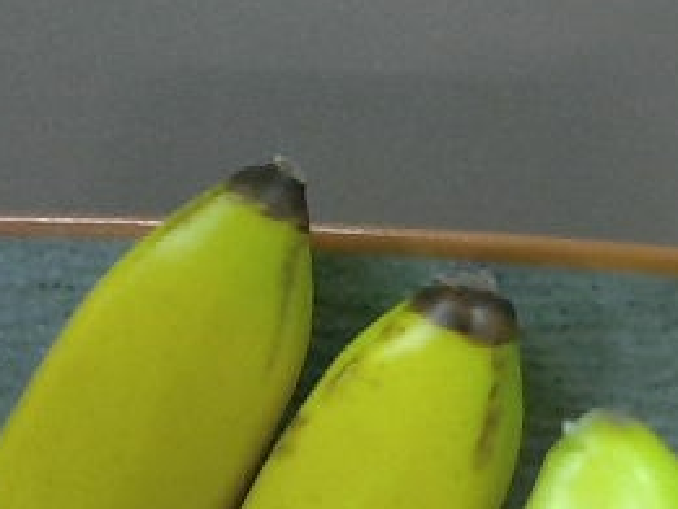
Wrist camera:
Please give distance of the surface at (552, 235) from the surface at (367, 102).
Answer:
2.0 inches
In the actual world, the surface at (177, 396) is how far from the surface at (133, 354)?
Answer:
0.3 inches
Tell me the distance from the camera to the surface at (133, 354).
Answer:
6.9 inches
